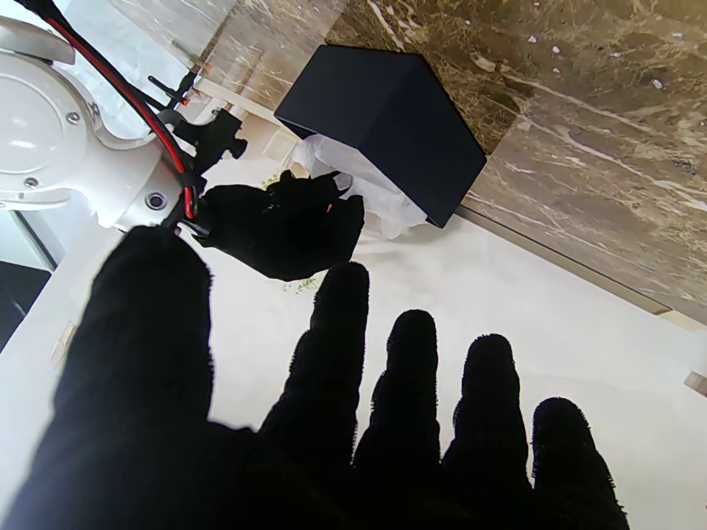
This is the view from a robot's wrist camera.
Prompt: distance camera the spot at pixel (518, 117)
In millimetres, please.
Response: 263

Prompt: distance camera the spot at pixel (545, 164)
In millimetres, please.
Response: 301

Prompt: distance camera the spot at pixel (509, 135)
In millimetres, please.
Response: 293

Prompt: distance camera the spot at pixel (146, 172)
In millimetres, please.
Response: 279

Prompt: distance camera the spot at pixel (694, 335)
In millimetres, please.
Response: 471

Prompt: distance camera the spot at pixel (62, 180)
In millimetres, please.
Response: 252

